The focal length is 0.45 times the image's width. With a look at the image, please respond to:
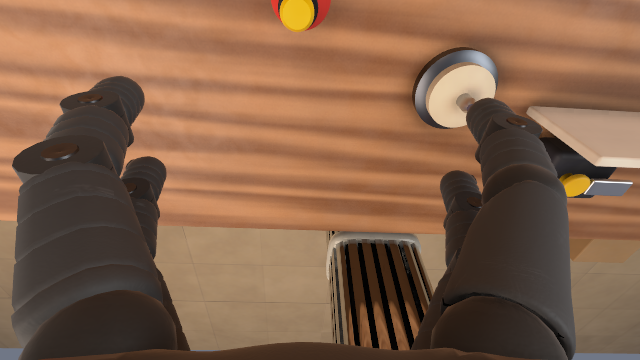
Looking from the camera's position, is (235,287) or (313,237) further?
(235,287)

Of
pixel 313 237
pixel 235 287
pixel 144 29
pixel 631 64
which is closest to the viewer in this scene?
pixel 144 29

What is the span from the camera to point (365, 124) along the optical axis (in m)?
0.43

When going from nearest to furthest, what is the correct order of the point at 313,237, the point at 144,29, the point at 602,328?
the point at 144,29 < the point at 313,237 < the point at 602,328

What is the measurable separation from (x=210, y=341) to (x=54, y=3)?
2.85 m

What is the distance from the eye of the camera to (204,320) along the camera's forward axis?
2.38m

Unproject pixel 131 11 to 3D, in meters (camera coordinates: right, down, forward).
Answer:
(-0.211, -0.189, 0.335)

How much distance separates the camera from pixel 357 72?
15.02 inches

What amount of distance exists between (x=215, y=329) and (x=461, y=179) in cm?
280.1

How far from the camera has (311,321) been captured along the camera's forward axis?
242.8 cm

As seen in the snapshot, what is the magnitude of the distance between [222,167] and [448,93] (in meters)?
0.34

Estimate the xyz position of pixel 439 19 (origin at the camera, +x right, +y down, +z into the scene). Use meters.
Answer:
(0.138, -0.186, 0.347)

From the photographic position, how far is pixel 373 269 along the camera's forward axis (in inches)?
28.84

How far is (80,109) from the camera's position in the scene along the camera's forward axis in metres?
0.09

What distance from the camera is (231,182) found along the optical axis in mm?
484

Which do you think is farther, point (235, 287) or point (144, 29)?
point (235, 287)

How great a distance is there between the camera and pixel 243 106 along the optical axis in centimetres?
40.6

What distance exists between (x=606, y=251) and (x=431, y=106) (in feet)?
6.32

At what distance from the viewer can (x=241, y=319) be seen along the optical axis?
2387 mm

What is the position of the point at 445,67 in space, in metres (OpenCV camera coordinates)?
(0.151, -0.135, 0.360)

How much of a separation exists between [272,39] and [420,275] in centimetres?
62.8

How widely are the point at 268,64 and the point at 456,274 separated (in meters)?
0.37

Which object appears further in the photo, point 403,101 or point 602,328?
point 602,328
